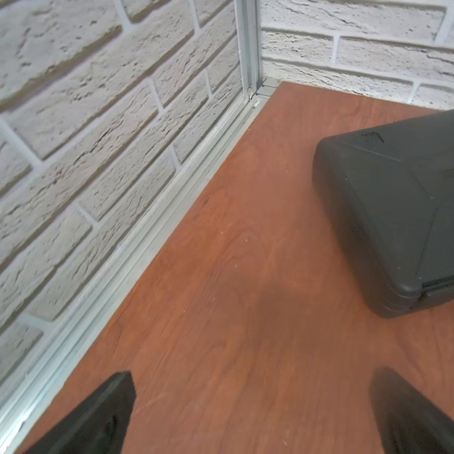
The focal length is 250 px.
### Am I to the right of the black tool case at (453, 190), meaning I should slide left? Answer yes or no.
No

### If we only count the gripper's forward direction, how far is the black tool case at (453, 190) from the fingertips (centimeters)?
Around 17.1 cm to go.

